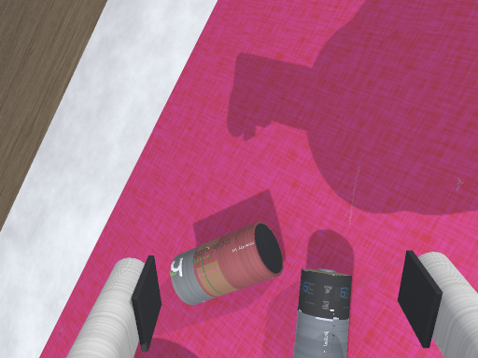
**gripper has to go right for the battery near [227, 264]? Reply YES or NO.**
NO

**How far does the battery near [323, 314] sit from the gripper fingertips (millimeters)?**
58 millimetres

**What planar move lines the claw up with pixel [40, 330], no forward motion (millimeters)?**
Left 196 millimetres / down 171 millimetres

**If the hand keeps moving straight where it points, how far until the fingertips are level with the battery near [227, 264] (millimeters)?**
57 millimetres

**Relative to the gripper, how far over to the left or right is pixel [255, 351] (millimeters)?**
Left 6 millimetres

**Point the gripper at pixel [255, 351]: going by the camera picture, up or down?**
Down

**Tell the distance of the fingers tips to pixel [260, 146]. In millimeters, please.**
125 millimetres

